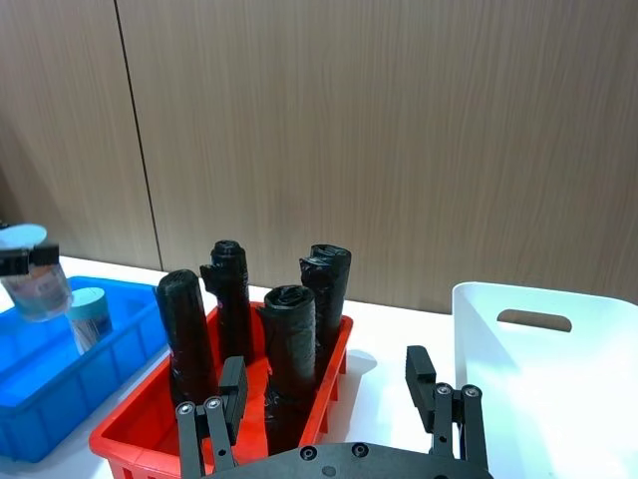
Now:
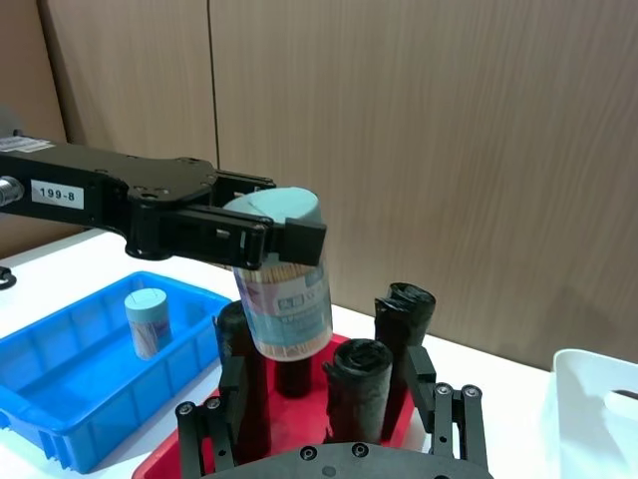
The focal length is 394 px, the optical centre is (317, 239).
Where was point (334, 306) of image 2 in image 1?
hidden
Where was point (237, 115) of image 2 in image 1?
[159, 119]
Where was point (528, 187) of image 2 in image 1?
[421, 156]
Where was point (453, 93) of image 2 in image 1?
[350, 82]
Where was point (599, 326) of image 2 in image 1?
[492, 268]
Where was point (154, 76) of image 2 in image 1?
[69, 87]
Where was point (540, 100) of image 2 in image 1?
[420, 82]
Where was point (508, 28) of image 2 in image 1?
[387, 25]
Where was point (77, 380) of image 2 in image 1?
[17, 386]
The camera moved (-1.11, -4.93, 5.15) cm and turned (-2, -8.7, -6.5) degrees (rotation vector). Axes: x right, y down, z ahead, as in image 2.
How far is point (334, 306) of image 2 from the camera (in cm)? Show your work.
Same point in image 1: hidden, so can't triangulate
Depth by eye ~ 65.5 cm
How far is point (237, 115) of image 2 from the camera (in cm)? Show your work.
Same point in image 1: (159, 119)
Lens distortion: small
Corrected for the turn = (159, 119) rotated by (2, 8.7, 6.5) degrees = (238, 96)
Parallax in y = 96 - 115 = -19 px
Pixels from centre = 96 - 239 = -143 px
Depth = (focal length * move down - pixels from centre * move ahead) / parallax = (394 * (-4.93) - (-143) * 5.15) / (-19) = (-1942.42 - (-736.45)) / (-19) = -1205.97 / (-19) = 63.5 cm
